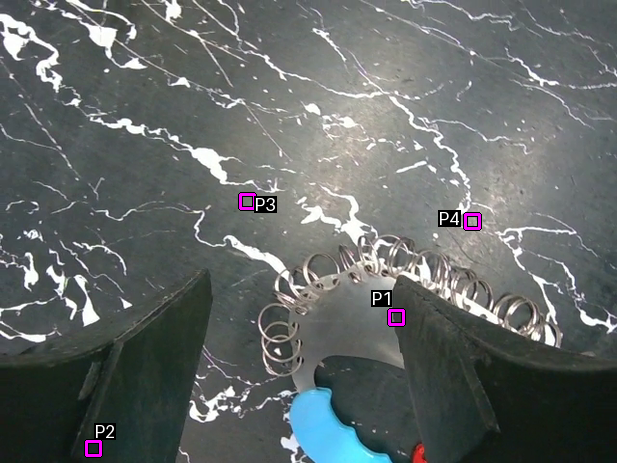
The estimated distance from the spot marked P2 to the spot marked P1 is 4 inches.
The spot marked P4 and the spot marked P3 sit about 5 inches from each other.
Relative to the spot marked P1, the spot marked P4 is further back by 3 inches.
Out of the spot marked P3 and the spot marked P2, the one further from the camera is the spot marked P3.
